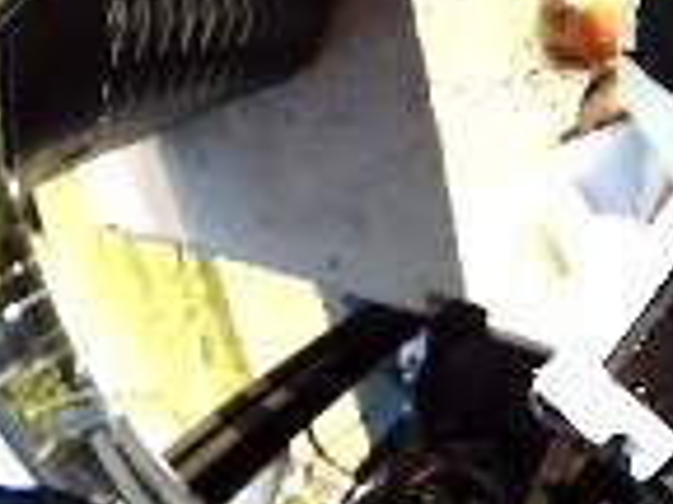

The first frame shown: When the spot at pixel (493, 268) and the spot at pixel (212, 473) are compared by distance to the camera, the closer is the spot at pixel (493, 268).
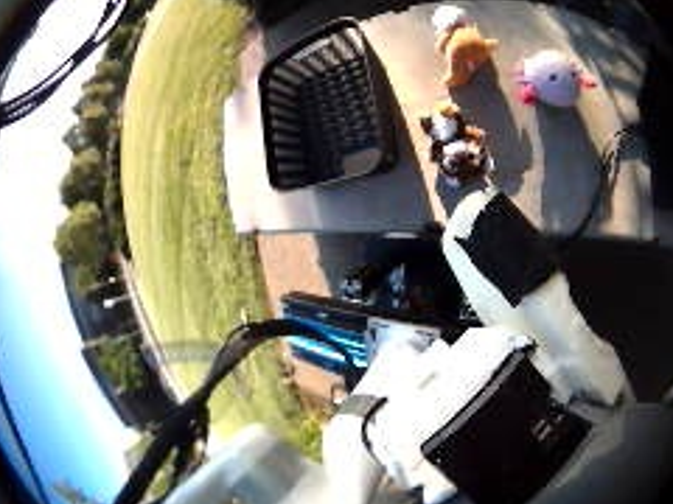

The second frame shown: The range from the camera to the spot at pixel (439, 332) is 12.0 in.
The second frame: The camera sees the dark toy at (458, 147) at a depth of 12.7 in.
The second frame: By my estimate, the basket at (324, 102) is 20.1 in from the camera.
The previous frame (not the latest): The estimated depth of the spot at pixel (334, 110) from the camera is 7.9 in.
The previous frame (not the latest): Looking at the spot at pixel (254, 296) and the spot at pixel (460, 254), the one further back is the spot at pixel (254, 296).
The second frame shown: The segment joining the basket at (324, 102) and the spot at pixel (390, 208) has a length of 13.7 in.
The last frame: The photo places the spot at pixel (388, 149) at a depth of 14.6 in.
